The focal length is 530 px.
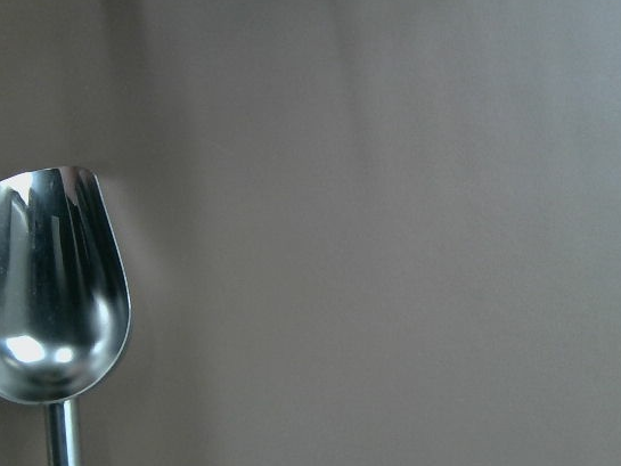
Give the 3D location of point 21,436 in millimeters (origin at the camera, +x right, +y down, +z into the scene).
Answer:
(-192, 135, 347)

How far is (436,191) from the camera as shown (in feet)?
1.193

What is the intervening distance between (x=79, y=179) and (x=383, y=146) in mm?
203

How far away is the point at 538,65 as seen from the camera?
1.208 ft

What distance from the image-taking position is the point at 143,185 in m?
0.354

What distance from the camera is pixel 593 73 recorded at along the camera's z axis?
370 mm

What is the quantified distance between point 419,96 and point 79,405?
0.311 m

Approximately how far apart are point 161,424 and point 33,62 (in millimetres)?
257

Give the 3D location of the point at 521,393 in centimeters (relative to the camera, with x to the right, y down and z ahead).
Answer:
(14.6, 11.1, 36.4)

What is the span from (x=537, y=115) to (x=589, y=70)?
0.163 ft

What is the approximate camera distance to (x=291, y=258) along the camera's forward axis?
0.358m

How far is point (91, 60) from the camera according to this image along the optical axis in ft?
1.162

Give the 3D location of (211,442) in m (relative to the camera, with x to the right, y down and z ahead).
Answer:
(-0.067, 0.141, 0.353)

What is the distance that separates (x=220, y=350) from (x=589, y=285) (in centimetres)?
25.9

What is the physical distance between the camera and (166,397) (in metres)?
0.353

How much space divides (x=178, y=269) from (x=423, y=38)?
23.1 centimetres

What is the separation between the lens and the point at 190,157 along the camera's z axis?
0.356m

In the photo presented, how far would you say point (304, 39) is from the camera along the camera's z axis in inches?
14.22
